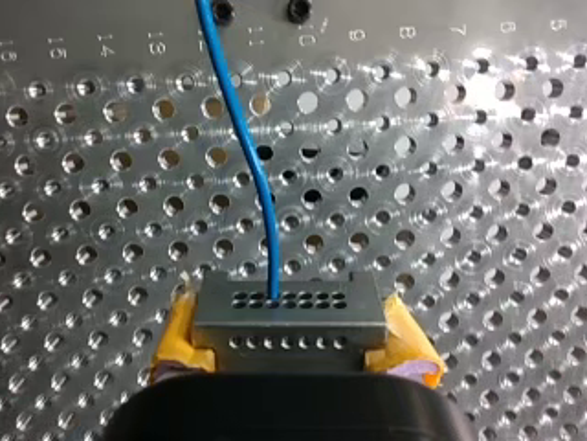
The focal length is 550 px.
How far away from the viewer does the spot at pixel (136, 142) sit? Reply in plain English.
Roughly 23.1 cm.

Camera distance of the connector at pixel (287, 316)? Reply in plain English.
It's roughly 12.6 cm from the lens.

What depth does the camera see the spot at pixel (15, 305) at? Reply in plain English.
Depth: 24.6 cm.

What's the depth of the spot at pixel (110, 120) in this frame? Reply in plain English.
The spot at pixel (110, 120) sits about 22.9 cm away.

Depth of the spot at pixel (127, 300) from the viewer? Reply in plain English.
Looks like 24.7 cm.

Compare the spot at pixel (474, 397) with the spot at pixel (140, 85): which one is closer to the camera? Reply in plain English.
the spot at pixel (140, 85)

So how far is the spot at pixel (110, 120) from the connector at pixel (287, 316)? Reply in plain English.
I get 14.2 cm.

